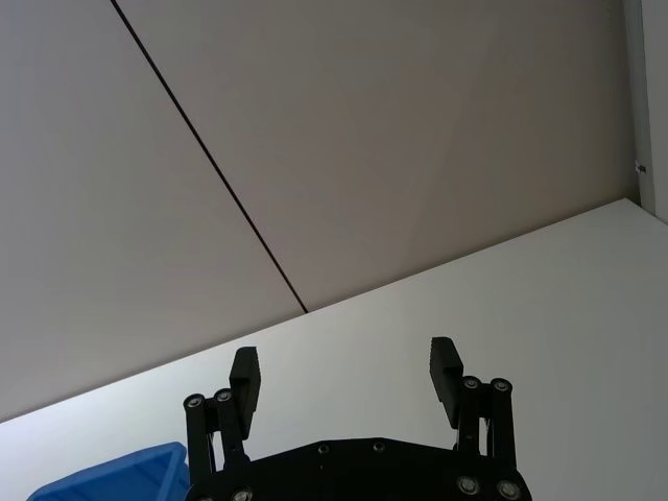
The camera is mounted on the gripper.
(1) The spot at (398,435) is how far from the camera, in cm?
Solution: It's about 36.3 cm away.
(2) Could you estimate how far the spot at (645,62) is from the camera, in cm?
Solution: The depth is 36.5 cm.
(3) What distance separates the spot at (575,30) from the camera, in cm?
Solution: Maybe 39.5 cm.
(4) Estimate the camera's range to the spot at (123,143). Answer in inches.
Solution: It's about 18.1 in away.
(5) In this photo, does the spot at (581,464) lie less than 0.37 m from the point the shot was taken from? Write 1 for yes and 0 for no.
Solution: 1
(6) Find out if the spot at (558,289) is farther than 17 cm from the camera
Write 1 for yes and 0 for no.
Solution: 1
